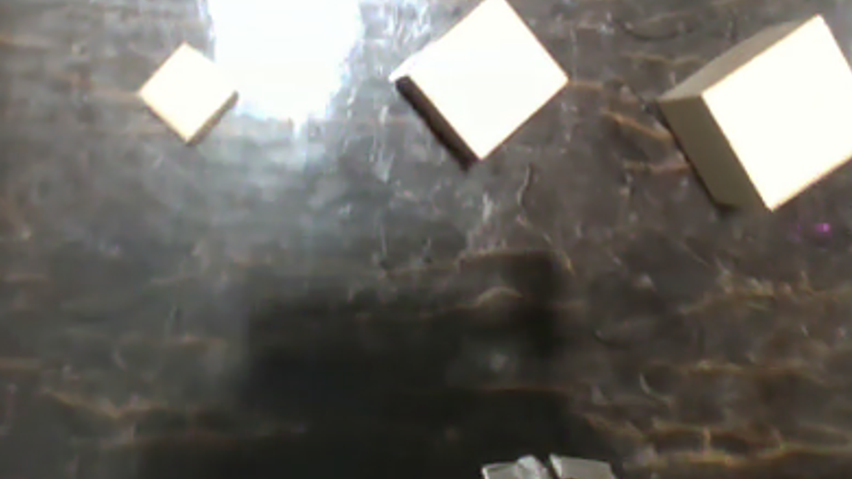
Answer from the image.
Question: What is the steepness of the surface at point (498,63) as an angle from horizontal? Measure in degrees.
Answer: 1 degree.

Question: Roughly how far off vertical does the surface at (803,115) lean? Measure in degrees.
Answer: 89 degrees.

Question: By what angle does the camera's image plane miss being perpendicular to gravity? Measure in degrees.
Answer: 9 degrees.

